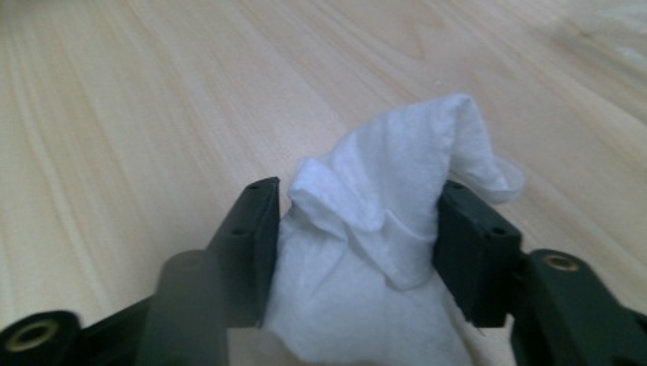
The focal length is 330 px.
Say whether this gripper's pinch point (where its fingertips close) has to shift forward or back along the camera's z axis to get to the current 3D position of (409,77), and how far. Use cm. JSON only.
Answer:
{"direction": "forward", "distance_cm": 3.0}

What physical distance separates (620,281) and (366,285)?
0.272ft

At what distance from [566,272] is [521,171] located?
7.0 centimetres

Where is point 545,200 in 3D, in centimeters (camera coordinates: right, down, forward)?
(7.7, 0.6, 11.5)

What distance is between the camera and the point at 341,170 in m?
0.093

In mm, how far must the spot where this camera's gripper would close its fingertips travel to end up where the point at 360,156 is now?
24

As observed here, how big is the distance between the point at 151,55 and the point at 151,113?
0.036 metres

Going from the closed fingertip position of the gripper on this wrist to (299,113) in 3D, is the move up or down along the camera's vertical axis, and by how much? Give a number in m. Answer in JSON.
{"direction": "up", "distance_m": 0.035}

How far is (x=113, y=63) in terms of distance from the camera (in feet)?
0.516

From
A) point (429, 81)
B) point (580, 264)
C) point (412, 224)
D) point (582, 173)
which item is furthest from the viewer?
point (429, 81)

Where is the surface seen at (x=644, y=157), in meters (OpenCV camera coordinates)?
(0.117, -0.009, 0.120)

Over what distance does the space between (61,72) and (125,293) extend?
117mm

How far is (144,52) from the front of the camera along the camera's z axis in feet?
0.523

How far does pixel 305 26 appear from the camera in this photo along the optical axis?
161mm

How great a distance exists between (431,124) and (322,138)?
0.056 meters

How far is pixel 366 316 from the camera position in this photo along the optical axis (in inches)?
3.20

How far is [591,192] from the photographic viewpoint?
11.5 centimetres

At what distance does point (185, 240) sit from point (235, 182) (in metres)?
0.027

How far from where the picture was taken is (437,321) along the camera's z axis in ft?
0.273

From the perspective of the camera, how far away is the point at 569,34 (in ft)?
0.487

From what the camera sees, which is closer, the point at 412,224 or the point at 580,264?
the point at 580,264

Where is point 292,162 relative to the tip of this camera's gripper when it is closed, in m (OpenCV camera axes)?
(-0.021, -0.014, 0.015)

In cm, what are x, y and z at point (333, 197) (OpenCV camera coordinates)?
(0.3, 0.4, 8.7)

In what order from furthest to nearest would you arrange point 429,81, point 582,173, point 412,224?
point 429,81 → point 582,173 → point 412,224

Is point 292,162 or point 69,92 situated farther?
point 69,92

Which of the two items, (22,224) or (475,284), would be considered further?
(22,224)

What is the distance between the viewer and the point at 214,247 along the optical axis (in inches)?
2.67
